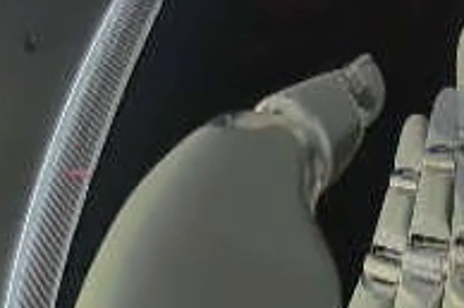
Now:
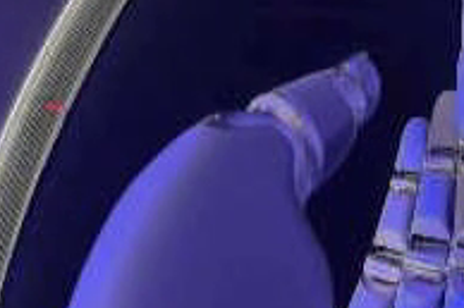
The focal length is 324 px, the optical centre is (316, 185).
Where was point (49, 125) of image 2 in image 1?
[74, 190]
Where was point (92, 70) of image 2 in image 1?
[111, 132]
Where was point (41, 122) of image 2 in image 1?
[67, 189]
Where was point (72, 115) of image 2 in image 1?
[96, 178]
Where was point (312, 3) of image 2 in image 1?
[323, 27]
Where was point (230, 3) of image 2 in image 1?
[241, 42]
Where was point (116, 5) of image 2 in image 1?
[127, 64]
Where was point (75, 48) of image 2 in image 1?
[92, 113]
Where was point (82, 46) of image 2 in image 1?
[98, 110]
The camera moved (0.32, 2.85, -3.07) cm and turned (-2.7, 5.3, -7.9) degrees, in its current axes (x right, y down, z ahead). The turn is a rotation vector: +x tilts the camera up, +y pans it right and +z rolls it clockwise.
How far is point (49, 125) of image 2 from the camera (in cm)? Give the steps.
In image 1: (74, 190)
Lens distortion: too large to triangulate
Depth ≈ 101.5 cm
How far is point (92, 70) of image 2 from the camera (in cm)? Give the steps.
In image 1: (111, 132)
Lens distortion: too large to triangulate
Depth ≈ 117.7 cm
